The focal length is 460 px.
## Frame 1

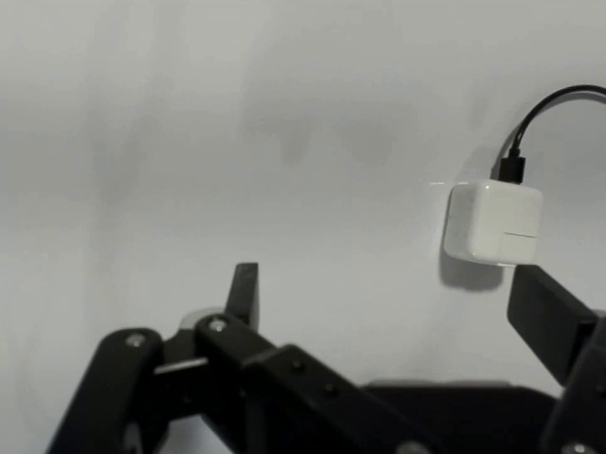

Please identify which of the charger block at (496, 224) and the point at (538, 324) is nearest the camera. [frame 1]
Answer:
the point at (538, 324)
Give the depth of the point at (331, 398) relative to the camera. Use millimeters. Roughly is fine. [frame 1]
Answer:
around 84 millimetres
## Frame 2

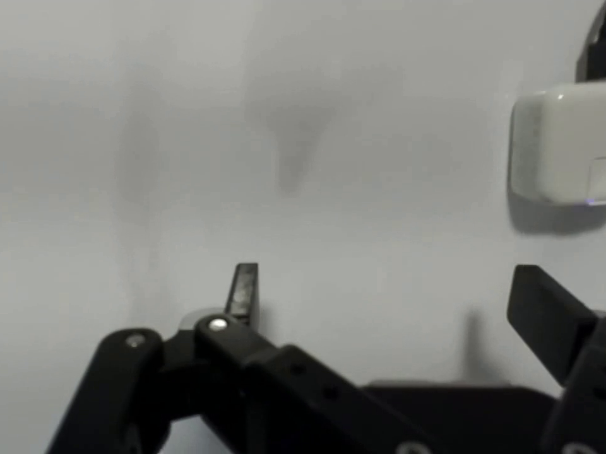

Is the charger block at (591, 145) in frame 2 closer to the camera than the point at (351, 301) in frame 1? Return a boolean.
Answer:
true
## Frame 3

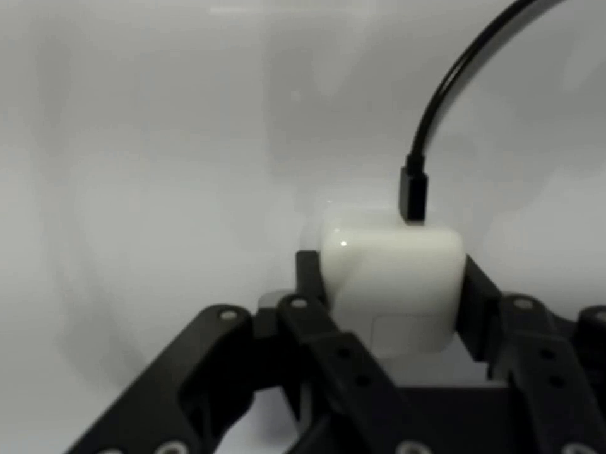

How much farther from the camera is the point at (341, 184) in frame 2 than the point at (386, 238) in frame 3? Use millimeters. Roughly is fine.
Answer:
59 millimetres
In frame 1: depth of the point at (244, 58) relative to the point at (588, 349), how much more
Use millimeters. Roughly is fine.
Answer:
around 135 millimetres
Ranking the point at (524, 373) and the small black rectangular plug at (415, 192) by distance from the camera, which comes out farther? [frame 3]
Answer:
the small black rectangular plug at (415, 192)
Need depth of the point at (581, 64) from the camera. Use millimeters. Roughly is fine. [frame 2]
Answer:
around 198 millimetres
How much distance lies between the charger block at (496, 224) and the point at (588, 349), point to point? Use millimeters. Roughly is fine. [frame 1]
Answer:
around 165 millimetres
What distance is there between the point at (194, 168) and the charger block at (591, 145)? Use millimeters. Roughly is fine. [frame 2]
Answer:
around 158 millimetres
